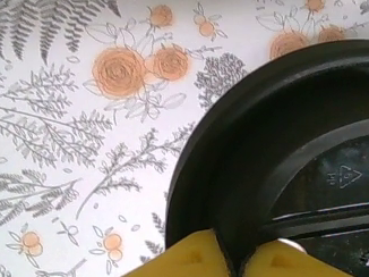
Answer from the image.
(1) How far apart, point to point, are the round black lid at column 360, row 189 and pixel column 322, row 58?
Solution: 28 mm.
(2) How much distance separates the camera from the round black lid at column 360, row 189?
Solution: 89 mm.
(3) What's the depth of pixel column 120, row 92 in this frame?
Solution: 352 mm.
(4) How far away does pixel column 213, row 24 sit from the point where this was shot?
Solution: 366 mm.
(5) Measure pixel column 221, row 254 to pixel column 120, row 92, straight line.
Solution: 281 mm.
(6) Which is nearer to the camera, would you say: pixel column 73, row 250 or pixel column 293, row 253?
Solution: Pixel column 293, row 253.
